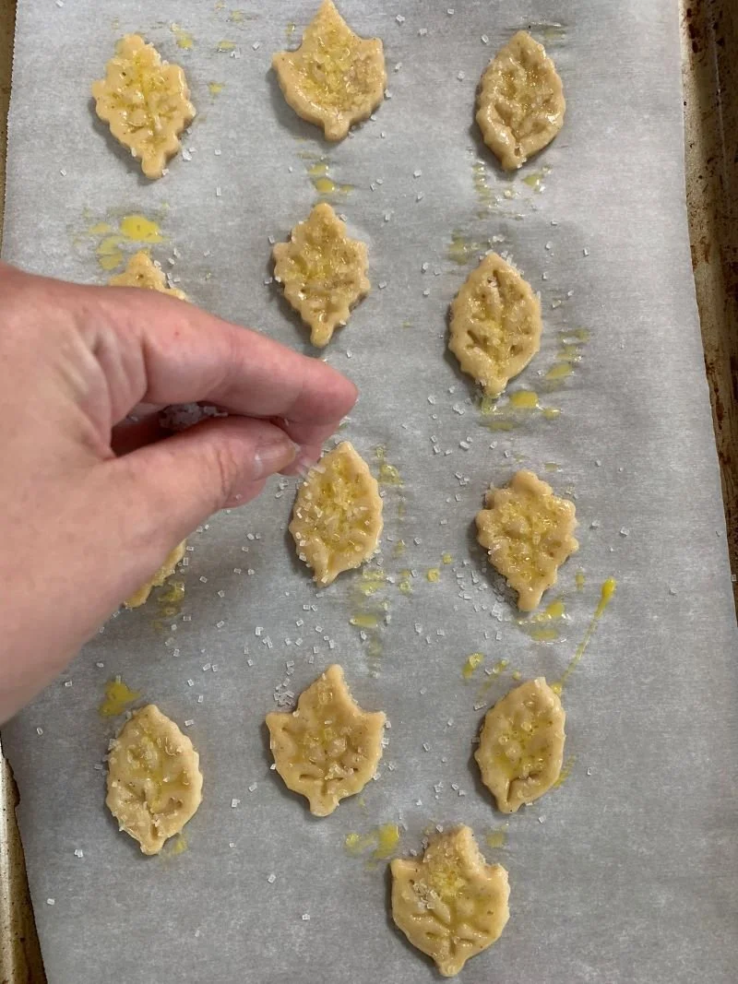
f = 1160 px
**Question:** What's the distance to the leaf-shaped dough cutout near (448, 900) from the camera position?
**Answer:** about 42.7 centimeters

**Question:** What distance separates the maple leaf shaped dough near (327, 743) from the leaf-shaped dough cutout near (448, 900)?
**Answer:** about 7.2 centimeters

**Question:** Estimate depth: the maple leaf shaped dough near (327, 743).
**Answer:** about 43.6 centimeters

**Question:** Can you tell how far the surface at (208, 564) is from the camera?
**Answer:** about 44.8 centimeters

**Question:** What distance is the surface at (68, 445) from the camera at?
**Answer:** about 32.5 centimeters

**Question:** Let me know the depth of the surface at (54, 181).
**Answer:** about 45.4 centimeters

